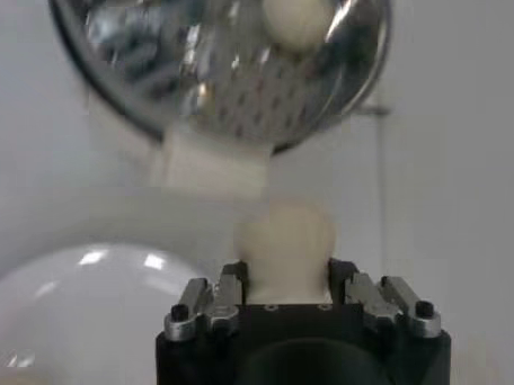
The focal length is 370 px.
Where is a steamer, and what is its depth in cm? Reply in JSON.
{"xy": [219, 55], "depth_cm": 35.2}
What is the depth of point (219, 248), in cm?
47.1
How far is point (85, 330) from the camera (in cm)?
39.8
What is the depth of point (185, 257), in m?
0.454
